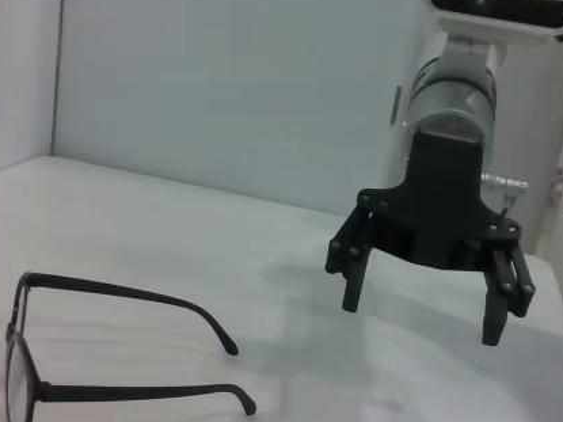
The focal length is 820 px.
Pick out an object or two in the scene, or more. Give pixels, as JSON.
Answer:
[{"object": "glasses", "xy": [128, 392]}]

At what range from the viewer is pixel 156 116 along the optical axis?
37.10 inches

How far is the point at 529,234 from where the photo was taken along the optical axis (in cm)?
233.0

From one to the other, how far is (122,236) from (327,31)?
1.030 feet

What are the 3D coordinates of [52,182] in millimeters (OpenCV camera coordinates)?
(-243, -30, 877)

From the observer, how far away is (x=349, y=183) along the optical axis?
3.017 feet

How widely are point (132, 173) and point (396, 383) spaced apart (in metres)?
0.50

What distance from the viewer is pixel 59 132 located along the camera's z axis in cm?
97.3

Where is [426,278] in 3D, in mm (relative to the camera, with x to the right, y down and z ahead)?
(135, 63, 769)

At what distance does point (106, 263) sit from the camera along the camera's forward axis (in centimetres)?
68.5

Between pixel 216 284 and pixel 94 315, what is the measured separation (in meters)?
0.12

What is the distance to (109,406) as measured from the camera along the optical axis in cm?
47.9

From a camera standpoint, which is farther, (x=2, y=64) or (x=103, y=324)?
(x=2, y=64)

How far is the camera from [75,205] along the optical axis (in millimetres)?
815

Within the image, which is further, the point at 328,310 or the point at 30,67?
the point at 30,67

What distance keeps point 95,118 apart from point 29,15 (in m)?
0.14

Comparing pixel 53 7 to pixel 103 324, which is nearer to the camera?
pixel 103 324

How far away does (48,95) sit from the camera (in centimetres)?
94.3
